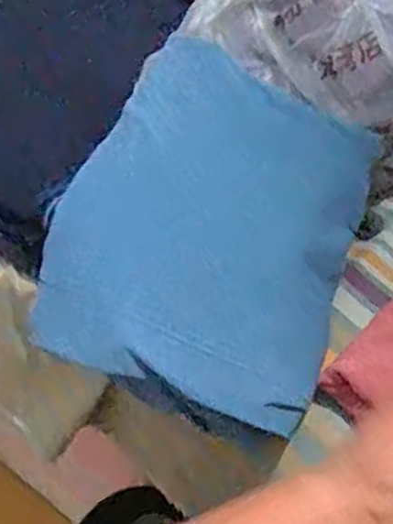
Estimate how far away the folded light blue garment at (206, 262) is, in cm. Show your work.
Edges: (224, 52), (108, 374)
Real size ~ 24.2 cm
Apparent size = sqrt((224 - 108)**2 + (374 - 52)**2) = 342 px
Focal length ~ 720 px
Distance from the camera = focal length * real size / apparent size = 720 * 24.2 / 342 = 50.9 cm
